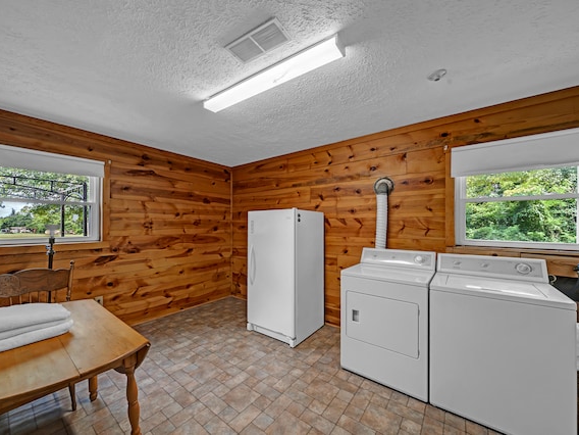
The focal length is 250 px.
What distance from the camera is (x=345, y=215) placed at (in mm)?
3131

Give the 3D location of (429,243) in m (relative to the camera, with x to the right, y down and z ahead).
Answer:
(1.39, 0.26, 2.57)

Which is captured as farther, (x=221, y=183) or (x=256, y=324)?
(x=221, y=183)

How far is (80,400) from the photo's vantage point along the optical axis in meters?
1.78

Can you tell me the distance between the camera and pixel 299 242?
279 cm

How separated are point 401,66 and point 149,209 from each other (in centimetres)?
310

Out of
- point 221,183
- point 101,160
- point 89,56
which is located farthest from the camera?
point 221,183

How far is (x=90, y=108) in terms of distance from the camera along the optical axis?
7.16ft

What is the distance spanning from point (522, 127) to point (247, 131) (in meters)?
2.47

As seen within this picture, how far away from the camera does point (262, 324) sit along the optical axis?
290 centimetres

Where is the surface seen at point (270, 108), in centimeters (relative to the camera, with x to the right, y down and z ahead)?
(-17, -96, 225)

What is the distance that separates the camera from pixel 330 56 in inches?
58.5

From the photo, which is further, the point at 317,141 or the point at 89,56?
the point at 317,141

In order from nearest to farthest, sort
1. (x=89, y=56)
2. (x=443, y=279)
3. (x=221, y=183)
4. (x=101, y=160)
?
(x=89, y=56) → (x=443, y=279) → (x=101, y=160) → (x=221, y=183)

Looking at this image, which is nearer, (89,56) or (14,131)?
(89,56)

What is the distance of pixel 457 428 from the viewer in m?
1.65

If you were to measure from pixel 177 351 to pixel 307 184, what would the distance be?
2431mm

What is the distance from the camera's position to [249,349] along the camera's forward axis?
2.56m

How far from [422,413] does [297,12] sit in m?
2.54

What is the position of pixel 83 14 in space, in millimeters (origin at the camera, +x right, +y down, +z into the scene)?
(-1004, -984, 1205)

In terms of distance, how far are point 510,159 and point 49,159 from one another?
13.8 ft

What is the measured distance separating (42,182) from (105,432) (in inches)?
93.4

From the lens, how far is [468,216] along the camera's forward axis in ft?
8.13
